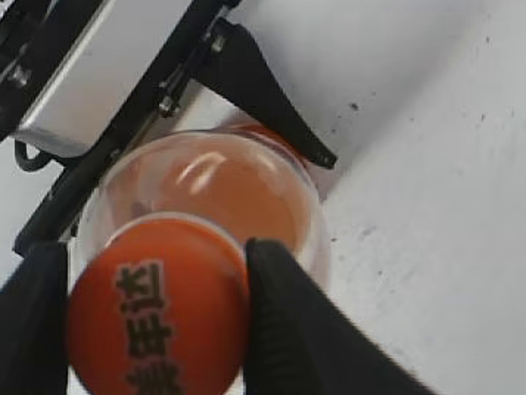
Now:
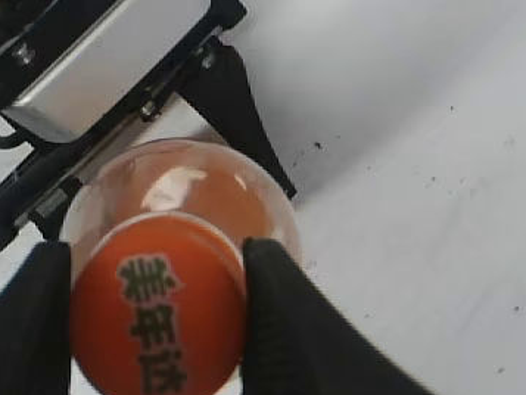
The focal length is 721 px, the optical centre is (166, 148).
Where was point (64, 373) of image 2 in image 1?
on the gripper
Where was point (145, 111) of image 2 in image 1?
[163, 107]
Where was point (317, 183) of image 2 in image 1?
[359, 145]
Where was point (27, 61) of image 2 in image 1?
[24, 82]
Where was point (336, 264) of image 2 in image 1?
[396, 224]
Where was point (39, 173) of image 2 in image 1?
[70, 188]
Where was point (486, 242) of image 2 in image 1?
out of view
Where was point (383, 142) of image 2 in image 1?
[421, 90]
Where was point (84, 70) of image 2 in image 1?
[81, 80]
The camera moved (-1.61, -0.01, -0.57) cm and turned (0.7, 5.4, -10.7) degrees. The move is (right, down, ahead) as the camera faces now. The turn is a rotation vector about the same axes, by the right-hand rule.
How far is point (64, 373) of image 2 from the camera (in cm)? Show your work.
Match in image 1: it moves with the camera, so can't triangulate
Estimated depth ≈ 10.6 cm
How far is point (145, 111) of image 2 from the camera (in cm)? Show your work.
Match in image 1: (163, 107)
Lens distortion: small
Without the rotation = (163, 107) rotated by (-0.7, -5.4, 10.7) degrees = (102, 109)
Shift in x = 102 - 145 = -43 px
Pixels from centre = 102 - 166 = -64 px
Depth = (focal length * move right - pixels from centre * move ahead) / shift = (721 * (-1.61) - (-64) * (-0.57)) / (-43) = (-1160.81 - 36.48) / (-43) = -1197.29 / (-43) = 27.8 cm
